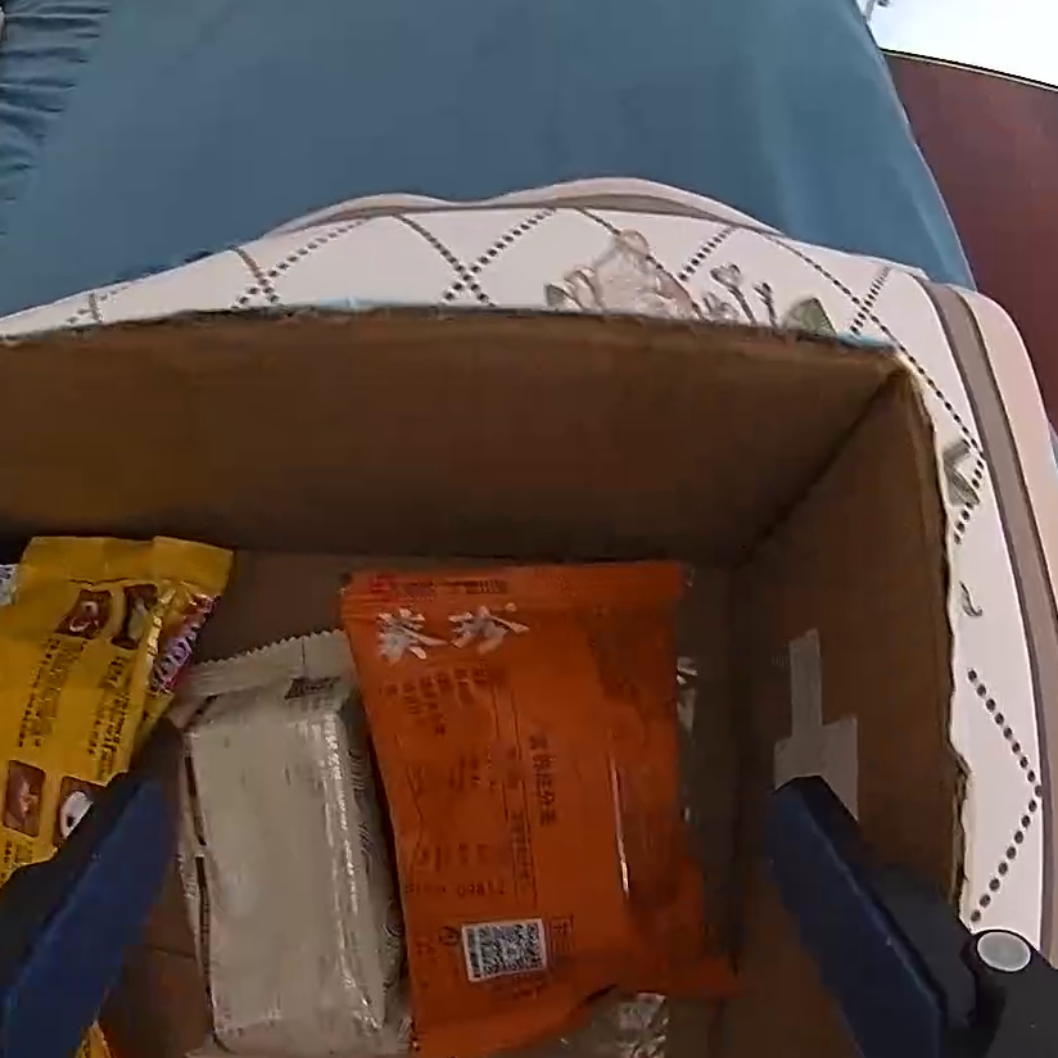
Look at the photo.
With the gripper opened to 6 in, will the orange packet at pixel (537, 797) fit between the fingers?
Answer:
yes
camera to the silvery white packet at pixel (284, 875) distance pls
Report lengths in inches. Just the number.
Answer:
6.8
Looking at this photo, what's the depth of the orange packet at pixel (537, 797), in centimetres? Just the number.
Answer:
16.7
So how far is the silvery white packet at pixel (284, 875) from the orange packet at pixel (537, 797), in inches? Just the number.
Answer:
2.5
